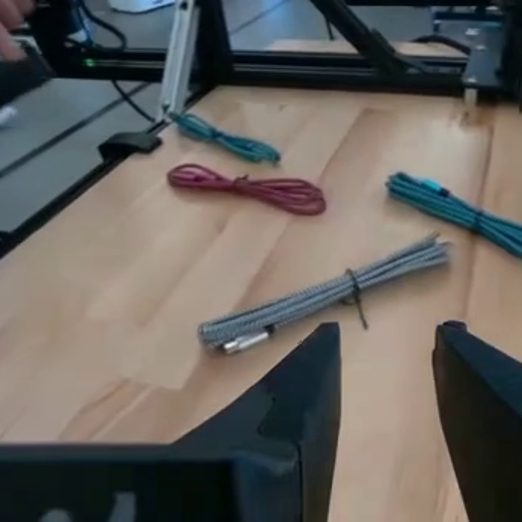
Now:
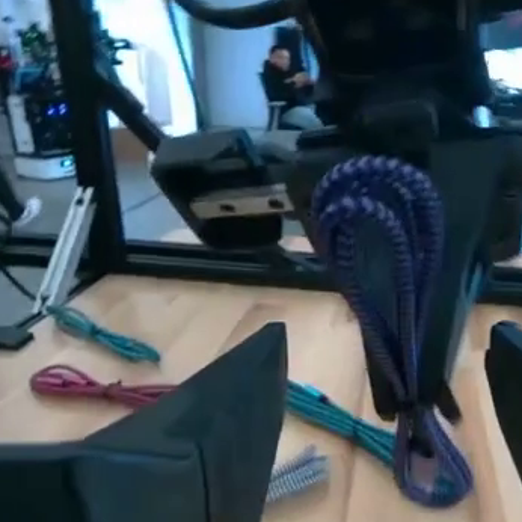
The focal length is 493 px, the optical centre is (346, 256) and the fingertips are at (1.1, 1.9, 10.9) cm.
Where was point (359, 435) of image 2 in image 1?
[481, 226]
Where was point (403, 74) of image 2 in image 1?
out of view
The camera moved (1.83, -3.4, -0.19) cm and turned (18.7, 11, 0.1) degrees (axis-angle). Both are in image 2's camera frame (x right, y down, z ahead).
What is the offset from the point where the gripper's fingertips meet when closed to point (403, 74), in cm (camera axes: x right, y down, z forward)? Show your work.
Same point in image 1: out of view, so can't triangulate
Estimated depth ≈ 16.6 cm
Right of the camera = (x − centre x) × depth ÷ focal length = (403 − 346) × 16.6 ÷ 493 = 1.9 cm
Down from the camera = (y − centre y) × depth ÷ focal length = (74 − 256) × 16.6 ÷ 493 = -6.1 cm
From the fingertips = (right, down, depth) − fingertips = (1.9, -6.1, 16.6) − (1.1, 1.9, 10.9) = (0.8, -8.0, 5.7) cm
Would the fingertips close on that exact spot? no
